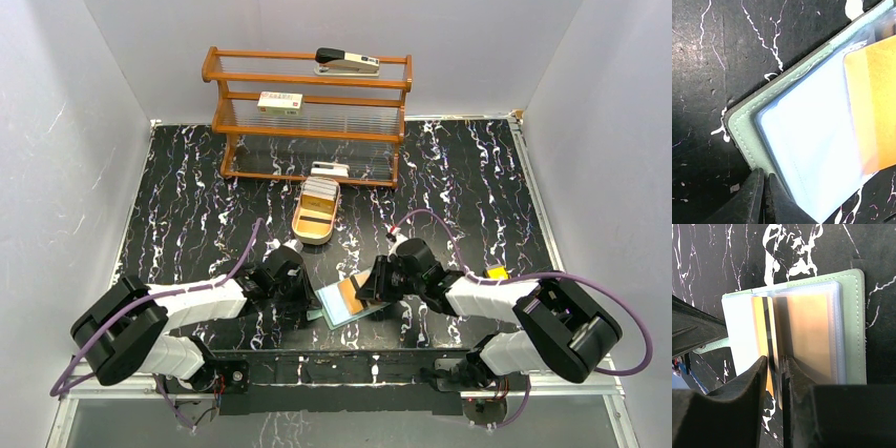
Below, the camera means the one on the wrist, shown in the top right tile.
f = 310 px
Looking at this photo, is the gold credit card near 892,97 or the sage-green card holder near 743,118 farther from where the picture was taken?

the gold credit card

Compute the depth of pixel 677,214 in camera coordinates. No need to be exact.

about 13 centimetres

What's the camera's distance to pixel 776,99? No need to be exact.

about 13 centimetres

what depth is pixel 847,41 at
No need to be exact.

about 15 centimetres

